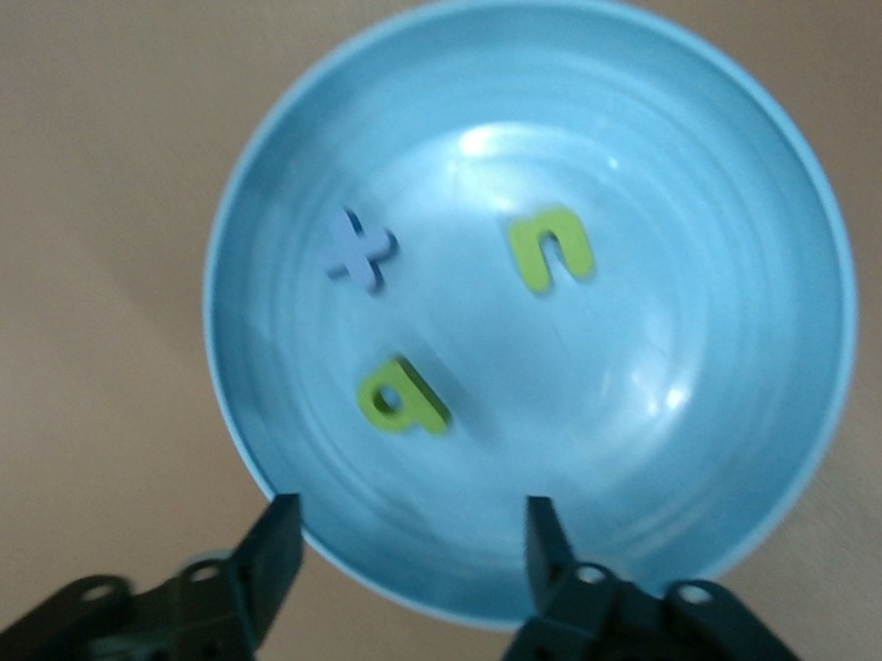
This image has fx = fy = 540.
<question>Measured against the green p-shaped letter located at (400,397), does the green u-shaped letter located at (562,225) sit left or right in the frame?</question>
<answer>Right</answer>
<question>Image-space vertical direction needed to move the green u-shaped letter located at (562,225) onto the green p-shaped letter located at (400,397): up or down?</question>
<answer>Down</answer>
